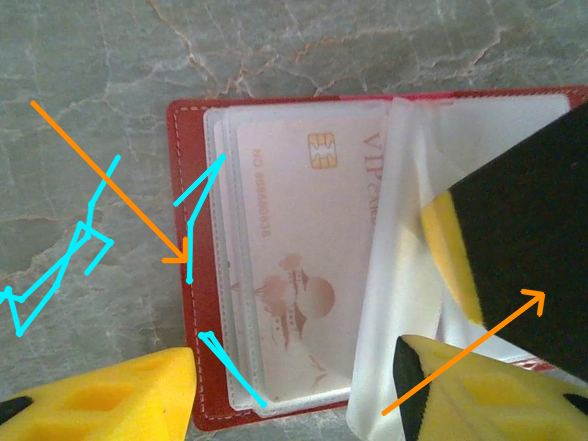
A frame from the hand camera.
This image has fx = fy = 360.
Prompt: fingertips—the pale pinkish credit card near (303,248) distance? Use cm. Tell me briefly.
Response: Measured from the fingertips, the pale pinkish credit card near (303,248) is 3.3 centimeters away.

